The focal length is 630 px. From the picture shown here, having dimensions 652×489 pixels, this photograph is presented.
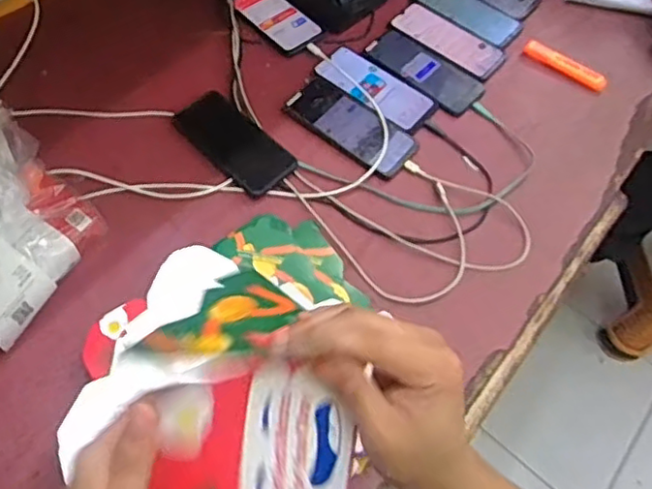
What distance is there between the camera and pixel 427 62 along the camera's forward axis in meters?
0.905

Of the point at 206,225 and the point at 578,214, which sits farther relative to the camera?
the point at 578,214

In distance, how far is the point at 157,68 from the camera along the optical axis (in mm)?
795

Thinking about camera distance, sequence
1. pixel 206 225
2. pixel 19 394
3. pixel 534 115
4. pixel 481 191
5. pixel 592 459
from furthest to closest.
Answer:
pixel 592 459, pixel 534 115, pixel 481 191, pixel 206 225, pixel 19 394

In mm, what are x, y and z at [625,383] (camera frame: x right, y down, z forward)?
(685, 305, 1727)

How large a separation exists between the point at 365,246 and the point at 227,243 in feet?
0.546

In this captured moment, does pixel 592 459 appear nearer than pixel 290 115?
No

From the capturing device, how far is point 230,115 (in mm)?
816

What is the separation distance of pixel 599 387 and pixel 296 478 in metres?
1.539

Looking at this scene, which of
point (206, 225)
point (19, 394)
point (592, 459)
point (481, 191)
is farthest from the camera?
point (592, 459)

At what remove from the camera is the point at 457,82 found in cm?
91.1

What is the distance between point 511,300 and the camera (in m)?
0.774

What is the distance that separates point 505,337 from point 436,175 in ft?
0.676

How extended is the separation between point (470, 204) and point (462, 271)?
0.090 meters

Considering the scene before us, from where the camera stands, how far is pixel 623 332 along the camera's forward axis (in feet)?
5.405

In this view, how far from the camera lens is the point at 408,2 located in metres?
0.987

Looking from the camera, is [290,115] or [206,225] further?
[290,115]

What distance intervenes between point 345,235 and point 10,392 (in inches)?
15.73

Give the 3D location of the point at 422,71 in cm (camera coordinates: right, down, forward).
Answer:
(13.2, -24.6, 89.1)

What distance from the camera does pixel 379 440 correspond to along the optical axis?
13.20 inches

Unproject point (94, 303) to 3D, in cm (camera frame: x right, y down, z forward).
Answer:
(-25.5, 6.3, 68.0)

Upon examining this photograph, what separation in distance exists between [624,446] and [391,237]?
3.825 feet

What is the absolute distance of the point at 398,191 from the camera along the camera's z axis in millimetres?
809
